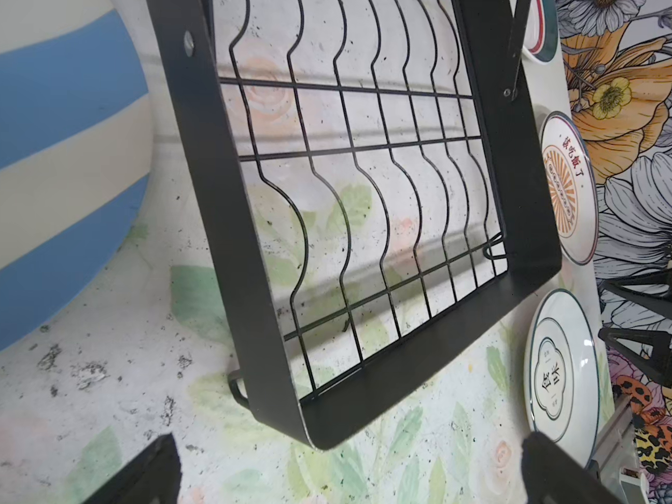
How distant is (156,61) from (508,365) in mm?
382

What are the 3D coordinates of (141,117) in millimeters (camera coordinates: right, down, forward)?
(-90, -58, 168)

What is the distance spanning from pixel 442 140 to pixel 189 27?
22.5 cm

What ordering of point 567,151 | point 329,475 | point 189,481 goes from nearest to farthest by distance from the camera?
point 189,481 → point 329,475 → point 567,151

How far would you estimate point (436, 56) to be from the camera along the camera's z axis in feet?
1.04

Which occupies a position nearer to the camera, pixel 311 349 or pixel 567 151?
pixel 311 349

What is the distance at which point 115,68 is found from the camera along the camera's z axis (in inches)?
6.51

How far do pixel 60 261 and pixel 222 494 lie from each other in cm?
12.7

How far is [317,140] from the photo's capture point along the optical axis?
0.760ft

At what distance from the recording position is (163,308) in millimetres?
173

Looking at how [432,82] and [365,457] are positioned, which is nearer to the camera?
[365,457]

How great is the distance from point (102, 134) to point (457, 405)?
1.002 feet

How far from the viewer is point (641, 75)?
553mm

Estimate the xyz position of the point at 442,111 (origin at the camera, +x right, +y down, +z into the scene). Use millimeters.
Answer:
(99, -121, 318)

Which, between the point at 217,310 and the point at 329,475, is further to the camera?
the point at 329,475

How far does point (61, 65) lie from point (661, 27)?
2.561ft

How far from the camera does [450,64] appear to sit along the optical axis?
0.33 meters

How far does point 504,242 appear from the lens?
0.33 m

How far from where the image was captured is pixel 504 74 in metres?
0.30

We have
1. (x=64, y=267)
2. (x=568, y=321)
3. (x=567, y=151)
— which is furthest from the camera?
(x=567, y=151)

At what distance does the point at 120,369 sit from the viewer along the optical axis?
161mm

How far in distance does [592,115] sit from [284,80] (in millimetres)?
645

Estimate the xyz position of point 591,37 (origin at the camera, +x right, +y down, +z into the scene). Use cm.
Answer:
(46.0, -35.8, 60.5)
